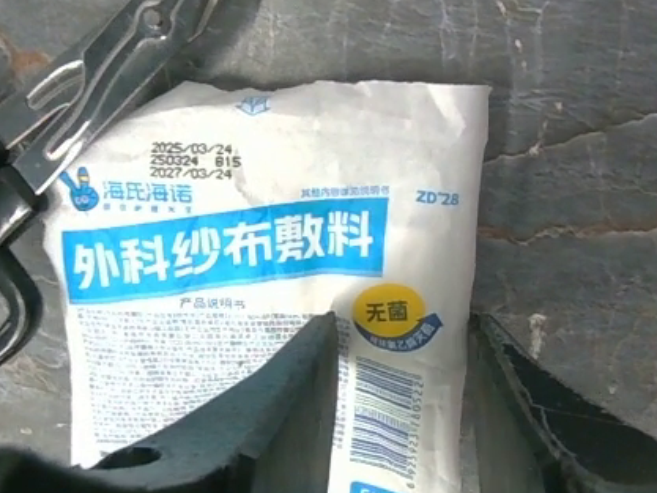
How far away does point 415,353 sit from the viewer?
14.5 cm

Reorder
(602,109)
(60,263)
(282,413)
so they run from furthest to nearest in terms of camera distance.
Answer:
(60,263), (602,109), (282,413)

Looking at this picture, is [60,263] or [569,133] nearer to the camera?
[569,133]

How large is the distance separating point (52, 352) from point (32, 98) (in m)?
0.07

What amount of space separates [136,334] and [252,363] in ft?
0.09

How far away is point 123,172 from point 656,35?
11.1cm

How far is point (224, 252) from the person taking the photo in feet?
0.48

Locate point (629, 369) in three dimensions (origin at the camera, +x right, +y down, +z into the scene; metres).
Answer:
(0.070, 0.028, 0.150)

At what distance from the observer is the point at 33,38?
162 mm

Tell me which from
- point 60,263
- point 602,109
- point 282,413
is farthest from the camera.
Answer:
point 60,263

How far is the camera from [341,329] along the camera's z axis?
147mm

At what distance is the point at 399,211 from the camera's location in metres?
0.14

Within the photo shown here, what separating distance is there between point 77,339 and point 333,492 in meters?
0.07

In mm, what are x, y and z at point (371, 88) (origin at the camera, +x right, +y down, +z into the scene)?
(9, -31, 134)

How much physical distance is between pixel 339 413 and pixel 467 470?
4.2cm

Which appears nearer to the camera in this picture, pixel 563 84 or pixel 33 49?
pixel 563 84

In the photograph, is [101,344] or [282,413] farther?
[101,344]

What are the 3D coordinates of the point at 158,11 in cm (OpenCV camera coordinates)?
(-3.4, -4.8, 14.6)

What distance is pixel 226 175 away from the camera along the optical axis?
0.14m

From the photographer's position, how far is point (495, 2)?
132 mm

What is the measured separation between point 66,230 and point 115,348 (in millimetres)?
29

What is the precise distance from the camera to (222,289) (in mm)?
151

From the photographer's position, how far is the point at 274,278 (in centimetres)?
14.7
